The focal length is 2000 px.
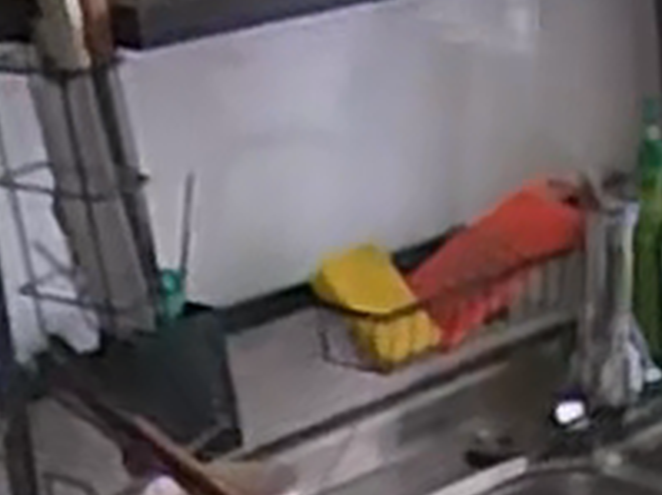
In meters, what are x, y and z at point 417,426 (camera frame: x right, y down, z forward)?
(0.095, 0.198, 2.196)

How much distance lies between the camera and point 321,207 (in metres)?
2.17

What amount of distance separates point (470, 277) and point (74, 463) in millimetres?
451

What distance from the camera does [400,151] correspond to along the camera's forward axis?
218.8 cm

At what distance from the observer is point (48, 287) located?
1.68 metres

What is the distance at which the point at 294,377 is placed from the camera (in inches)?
83.27

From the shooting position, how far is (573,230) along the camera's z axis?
211.4 centimetres

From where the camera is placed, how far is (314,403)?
82.42 inches

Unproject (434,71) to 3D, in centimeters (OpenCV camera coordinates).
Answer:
(11.8, -20.1, 227.8)

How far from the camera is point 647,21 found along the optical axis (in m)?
2.31

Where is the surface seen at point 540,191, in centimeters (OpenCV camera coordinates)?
(22.5, -6.1, 213.7)

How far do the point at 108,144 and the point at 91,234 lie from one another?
0.07m

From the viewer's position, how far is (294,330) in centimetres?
215.4

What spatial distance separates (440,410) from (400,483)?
126mm

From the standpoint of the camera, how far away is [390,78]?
90.45 inches

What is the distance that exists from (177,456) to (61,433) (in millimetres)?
102

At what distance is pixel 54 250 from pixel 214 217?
0.55m
